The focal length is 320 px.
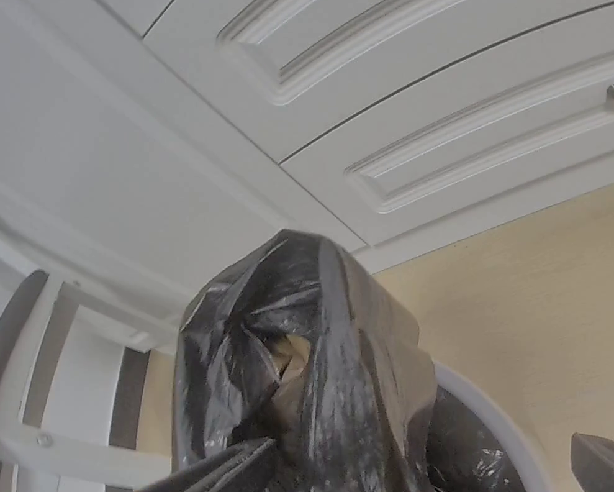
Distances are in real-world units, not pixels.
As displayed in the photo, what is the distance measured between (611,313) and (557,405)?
4.96 inches

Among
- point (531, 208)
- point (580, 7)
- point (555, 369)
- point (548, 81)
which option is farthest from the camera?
point (531, 208)

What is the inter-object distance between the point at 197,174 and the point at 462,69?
29.9cm

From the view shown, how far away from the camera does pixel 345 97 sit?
287mm

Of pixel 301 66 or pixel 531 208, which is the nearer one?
pixel 301 66

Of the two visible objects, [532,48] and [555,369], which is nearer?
[532,48]

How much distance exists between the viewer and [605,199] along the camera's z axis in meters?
0.30

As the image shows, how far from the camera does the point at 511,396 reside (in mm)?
290

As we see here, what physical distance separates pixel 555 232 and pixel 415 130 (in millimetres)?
240

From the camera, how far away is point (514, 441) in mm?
101

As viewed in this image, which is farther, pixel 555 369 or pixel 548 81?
pixel 555 369

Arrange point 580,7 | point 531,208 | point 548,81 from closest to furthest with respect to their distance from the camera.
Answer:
1. point 580,7
2. point 548,81
3. point 531,208

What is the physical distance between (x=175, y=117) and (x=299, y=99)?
0.420 ft

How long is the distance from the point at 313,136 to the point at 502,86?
0.19 metres

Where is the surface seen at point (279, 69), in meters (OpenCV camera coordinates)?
(-0.031, -0.153, 0.273)

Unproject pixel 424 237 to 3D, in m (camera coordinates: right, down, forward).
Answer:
(0.167, -0.014, 0.439)

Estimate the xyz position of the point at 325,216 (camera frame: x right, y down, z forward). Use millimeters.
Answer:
(23, -38, 420)

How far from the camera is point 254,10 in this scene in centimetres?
23.5

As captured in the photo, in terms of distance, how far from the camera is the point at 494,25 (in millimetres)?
204

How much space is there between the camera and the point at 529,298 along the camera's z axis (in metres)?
0.33

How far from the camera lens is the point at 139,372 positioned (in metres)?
1.04

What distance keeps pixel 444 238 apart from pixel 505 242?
0.295 ft

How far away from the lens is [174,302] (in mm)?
643
